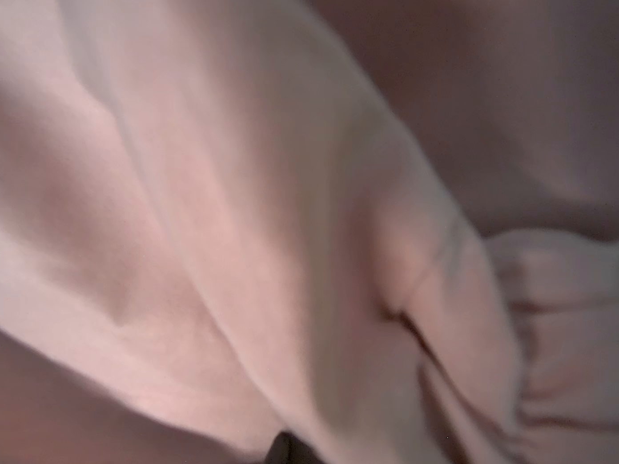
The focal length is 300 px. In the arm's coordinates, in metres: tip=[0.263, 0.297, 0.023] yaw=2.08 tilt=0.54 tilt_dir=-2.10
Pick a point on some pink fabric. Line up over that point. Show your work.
Pink fabric: at (147, 223)
Spot straight below the gripper: (312, 446)
Offset right in the picture ≈ -0.038 m
Offset up in the picture ≈ 0.064 m
Picture right, in the arm's axes = (cos(yaw), sin(yaw)) = (cos(2.08), sin(2.08)) = (-0.487, 0.873)
Picture up, in the arm's axes = (-sin(yaw), cos(yaw)) = (-0.873, -0.487)
Move = offset right × picture right + offset up × picture up = -0.038 × (-0.487, 0.873) + 0.064 × (-0.873, -0.487) = (-0.037, -0.064) m
Target = tip + move = (0.263, 0.297) + (-0.037, -0.064) = (0.226, 0.233) m
Length of the move = √((-0.037)² + (-0.064)²) = 0.074 m
Lined up before the move (within 0.02 m)? 0.074 ≥ 0.02, so no
